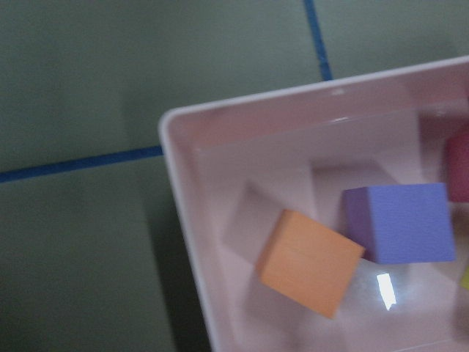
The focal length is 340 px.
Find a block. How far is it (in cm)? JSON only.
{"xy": [308, 262], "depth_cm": 26.8}
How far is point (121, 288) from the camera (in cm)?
32.7
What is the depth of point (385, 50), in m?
0.342
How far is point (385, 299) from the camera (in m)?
0.324
